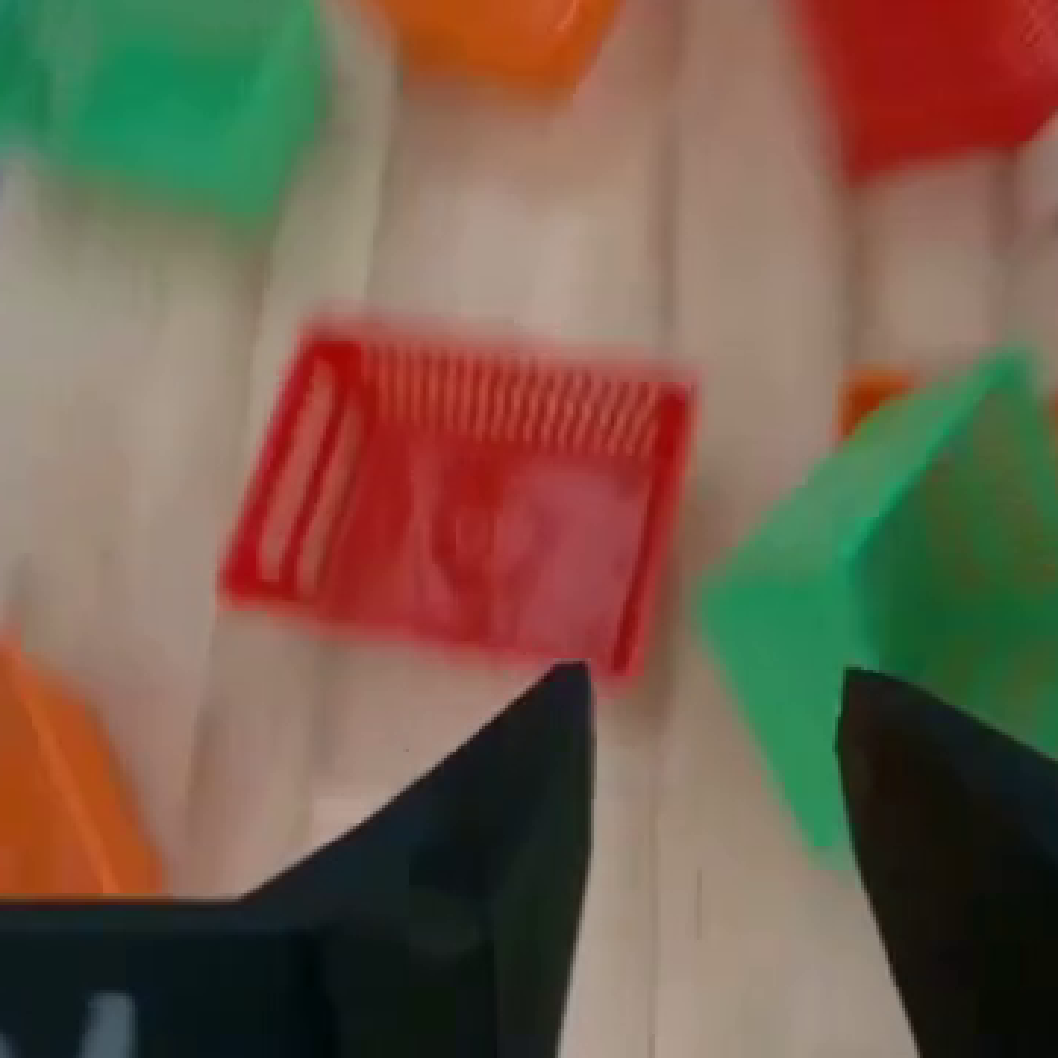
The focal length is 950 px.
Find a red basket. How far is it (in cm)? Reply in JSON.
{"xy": [456, 515], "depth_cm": 39.2}
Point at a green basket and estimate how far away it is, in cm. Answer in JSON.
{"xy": [157, 92], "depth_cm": 46.8}
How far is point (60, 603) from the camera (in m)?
0.393
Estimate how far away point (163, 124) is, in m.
0.462
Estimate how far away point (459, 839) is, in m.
0.065
